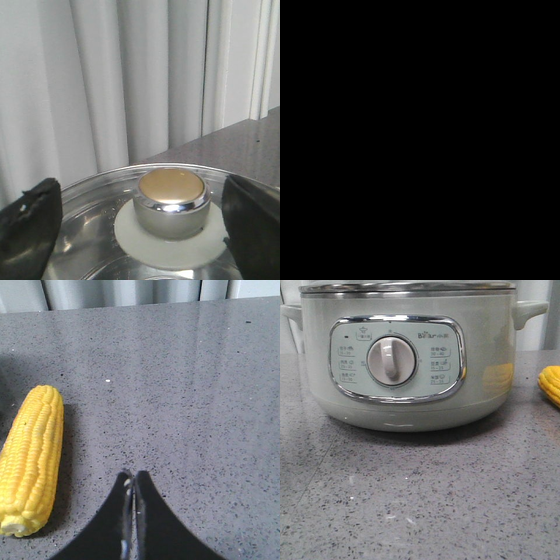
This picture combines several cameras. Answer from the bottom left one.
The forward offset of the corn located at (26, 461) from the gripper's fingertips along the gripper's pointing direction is 9.7 cm.
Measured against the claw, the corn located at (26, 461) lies left.
